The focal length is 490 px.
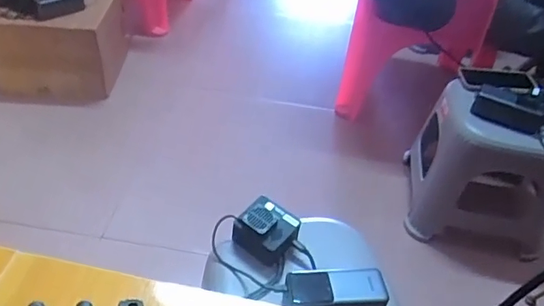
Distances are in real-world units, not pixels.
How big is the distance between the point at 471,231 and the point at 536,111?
29.6cm

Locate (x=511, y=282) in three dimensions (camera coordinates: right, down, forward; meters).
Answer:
(0.541, 0.292, 1.122)

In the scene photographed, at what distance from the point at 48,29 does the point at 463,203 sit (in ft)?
3.654

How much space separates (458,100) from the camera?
109.4 cm

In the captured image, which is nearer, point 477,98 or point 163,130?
point 477,98

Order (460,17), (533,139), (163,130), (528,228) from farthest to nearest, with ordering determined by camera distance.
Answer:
(163,130) > (460,17) > (528,228) > (533,139)

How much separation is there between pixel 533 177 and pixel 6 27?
1.330 meters

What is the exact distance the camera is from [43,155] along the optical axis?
150.0 cm

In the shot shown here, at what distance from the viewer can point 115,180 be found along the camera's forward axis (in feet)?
5.451

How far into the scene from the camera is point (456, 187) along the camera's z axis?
1057 mm

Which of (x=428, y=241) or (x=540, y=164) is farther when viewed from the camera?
(x=428, y=241)

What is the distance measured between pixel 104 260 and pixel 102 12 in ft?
2.263

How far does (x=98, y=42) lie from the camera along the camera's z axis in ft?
4.373

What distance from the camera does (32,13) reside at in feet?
4.215

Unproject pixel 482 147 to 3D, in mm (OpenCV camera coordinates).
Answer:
(425, -12, 997)

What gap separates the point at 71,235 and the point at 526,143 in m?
0.981

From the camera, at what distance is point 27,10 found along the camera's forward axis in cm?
128.9

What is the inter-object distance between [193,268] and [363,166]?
0.499m

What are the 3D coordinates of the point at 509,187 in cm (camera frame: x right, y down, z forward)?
(50.4, 7.4, 105.2)

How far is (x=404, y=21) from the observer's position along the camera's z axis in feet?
3.738

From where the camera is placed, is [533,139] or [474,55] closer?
[533,139]

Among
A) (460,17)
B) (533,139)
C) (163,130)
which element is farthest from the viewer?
(163,130)

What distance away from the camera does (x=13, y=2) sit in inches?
50.40
